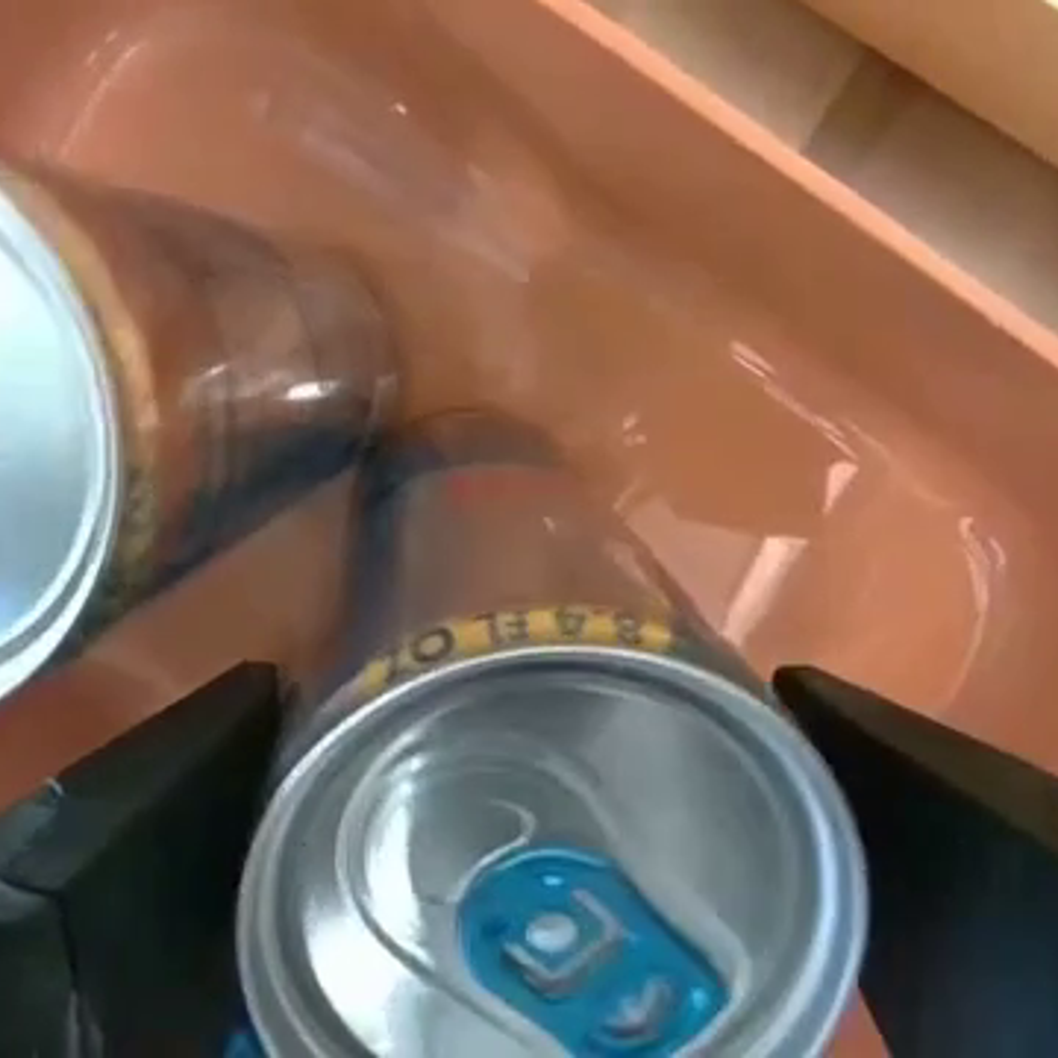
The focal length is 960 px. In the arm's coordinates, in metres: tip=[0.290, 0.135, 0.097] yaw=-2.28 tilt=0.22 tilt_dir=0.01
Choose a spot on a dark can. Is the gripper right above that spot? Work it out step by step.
Dark can: pixel (542, 853)
Spot straight below the gripper: (531, 704)
Gap right in the image ≈ 0.003 m
Gap up in the image ≈ 0.001 m
Image right, in the arm's axes = (cos(yaw), sin(yaw)) = (cos(-2.28), sin(-2.28)) = (-0.651, -0.759)
Image up, in the arm's axes = (-sin(yaw), cos(yaw)) = (0.759, -0.651)
Move = gap right × image right + gap up × image up = 0.003 × (-0.651, -0.759) + 0.001 × (0.759, -0.651) = (-0.001, -0.003) m
Goal = tip + move = (0.290, 0.135) + (-0.001, -0.003) = (0.289, 0.132) m
Distance to move = √((-0.001)² + (-0.003)²) = 0.003 m
Lined up (within 0.02 m)? 0.003 < 0.02, so yes
